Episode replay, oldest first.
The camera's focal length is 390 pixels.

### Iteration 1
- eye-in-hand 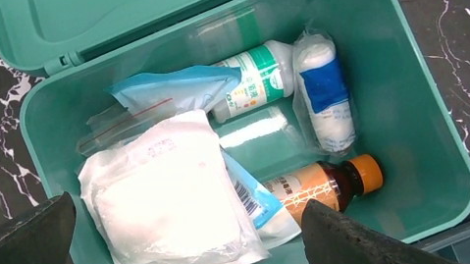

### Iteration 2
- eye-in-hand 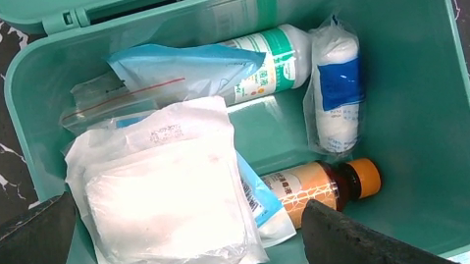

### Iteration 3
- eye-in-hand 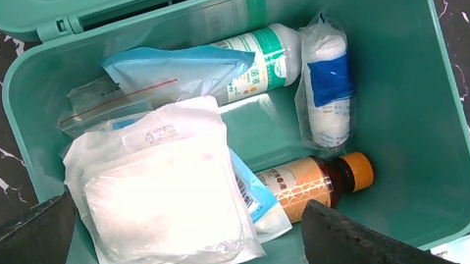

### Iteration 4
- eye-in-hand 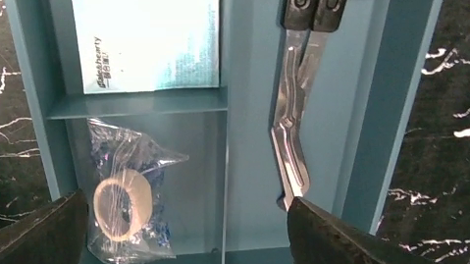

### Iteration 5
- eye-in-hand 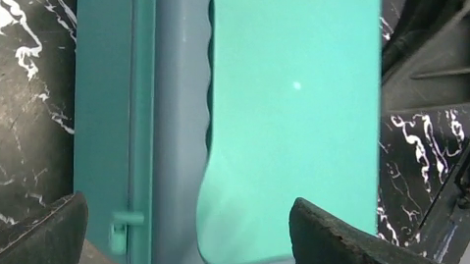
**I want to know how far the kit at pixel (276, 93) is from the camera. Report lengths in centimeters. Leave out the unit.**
18.9

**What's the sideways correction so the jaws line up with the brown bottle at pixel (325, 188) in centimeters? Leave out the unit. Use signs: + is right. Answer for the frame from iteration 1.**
10.0

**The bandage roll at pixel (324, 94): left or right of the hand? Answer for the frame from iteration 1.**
right

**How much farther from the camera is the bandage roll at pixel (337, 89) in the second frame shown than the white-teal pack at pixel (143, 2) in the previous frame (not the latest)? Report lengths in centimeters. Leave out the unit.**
10.4

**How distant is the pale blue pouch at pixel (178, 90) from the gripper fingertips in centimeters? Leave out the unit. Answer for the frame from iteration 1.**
11.0

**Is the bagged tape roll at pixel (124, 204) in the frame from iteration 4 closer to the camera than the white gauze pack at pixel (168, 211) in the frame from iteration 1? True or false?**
true

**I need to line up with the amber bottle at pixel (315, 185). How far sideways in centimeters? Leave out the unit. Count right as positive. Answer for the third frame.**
9.0

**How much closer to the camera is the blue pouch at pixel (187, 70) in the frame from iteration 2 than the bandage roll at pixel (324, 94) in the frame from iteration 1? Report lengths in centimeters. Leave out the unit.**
6.1

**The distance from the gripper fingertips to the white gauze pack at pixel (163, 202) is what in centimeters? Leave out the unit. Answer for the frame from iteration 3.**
6.2

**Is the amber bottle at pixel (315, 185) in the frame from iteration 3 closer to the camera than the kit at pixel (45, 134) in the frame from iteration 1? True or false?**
false

